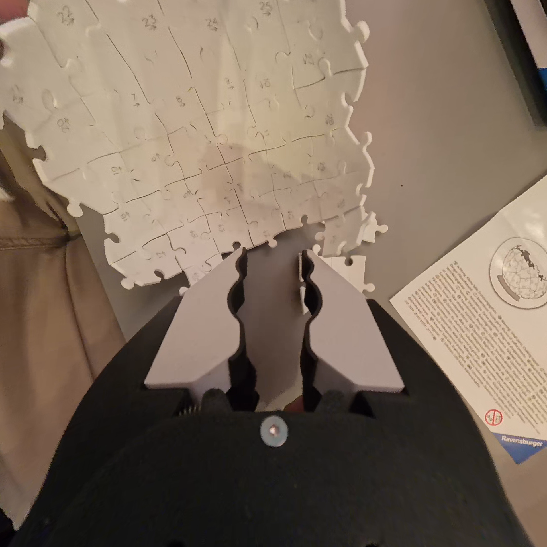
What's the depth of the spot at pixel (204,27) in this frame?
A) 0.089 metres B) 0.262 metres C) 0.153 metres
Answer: A
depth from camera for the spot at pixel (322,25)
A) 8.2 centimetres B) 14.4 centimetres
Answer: A
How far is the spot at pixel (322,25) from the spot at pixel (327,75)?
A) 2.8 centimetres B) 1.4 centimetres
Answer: B
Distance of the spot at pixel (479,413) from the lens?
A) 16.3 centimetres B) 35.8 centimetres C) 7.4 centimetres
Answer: A
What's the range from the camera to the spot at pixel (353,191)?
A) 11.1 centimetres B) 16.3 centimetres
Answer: A
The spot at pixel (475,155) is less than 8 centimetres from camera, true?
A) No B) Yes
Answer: A
